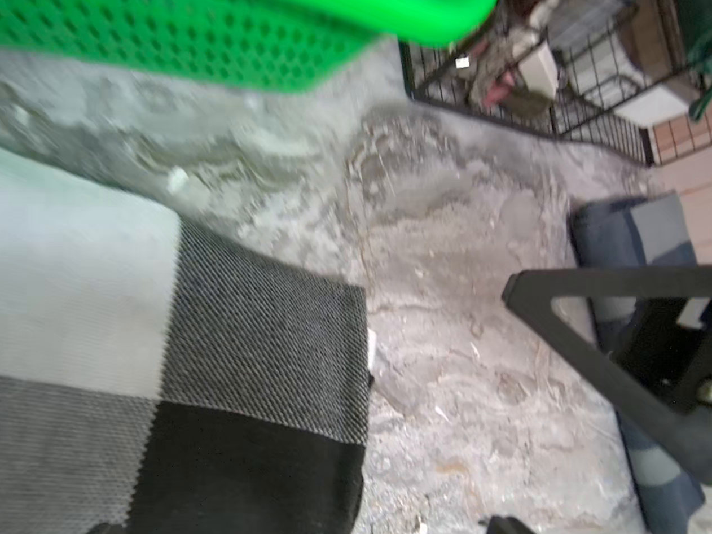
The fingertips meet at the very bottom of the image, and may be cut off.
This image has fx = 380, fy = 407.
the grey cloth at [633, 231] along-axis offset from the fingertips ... 0.287 m
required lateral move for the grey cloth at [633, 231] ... right
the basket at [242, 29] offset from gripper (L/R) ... left: 0.024 m
